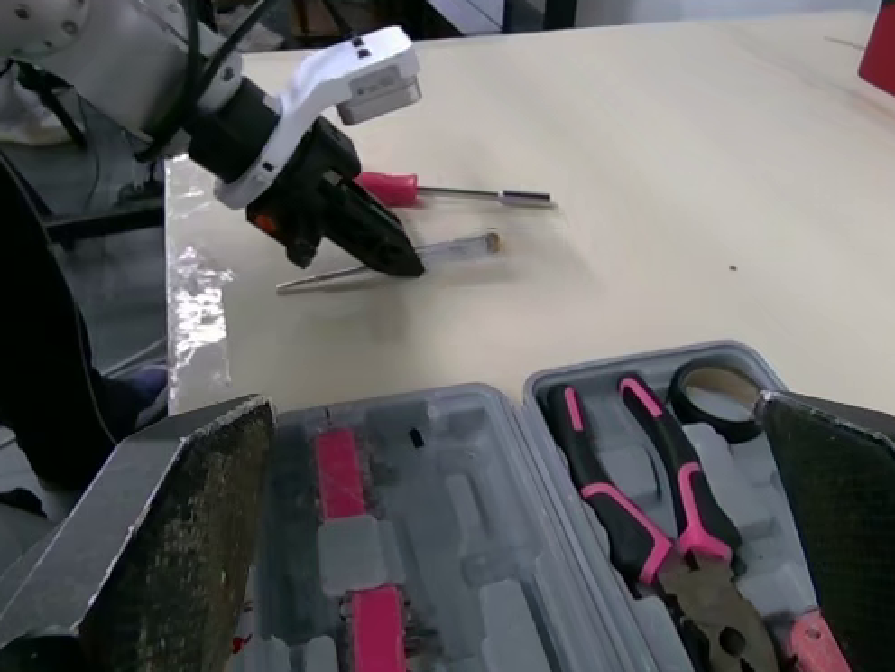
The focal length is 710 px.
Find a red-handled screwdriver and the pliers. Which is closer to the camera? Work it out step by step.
Red-handled screwdriver: at (399, 192), depth ~ 44.9 cm
Pliers: at (728, 640), depth ~ 24.1 cm
Comparison: 24.1 < 44.9
Closer: pliers
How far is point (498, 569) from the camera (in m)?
0.261
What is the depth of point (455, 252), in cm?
41.6
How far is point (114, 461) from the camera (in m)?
0.070
